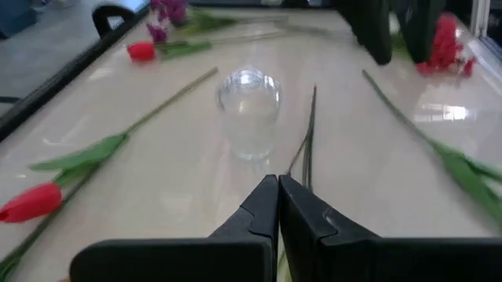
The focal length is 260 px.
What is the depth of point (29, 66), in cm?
227.5
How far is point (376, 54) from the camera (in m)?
0.202
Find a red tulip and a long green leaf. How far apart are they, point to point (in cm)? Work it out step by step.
Red tulip: pixel (34, 204), depth ≈ 24.0 cm
Long green leaf: pixel (89, 156), depth ≈ 29.2 cm
Gap in the image plane ≈ 4.8 cm
Depth gap = 29.2 - 24.0 = 5.2 cm
Distance = √(gap in the image plane² + depth gap²) = √(4.8² + 5.2²) = 7.1 cm
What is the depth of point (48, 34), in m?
2.755
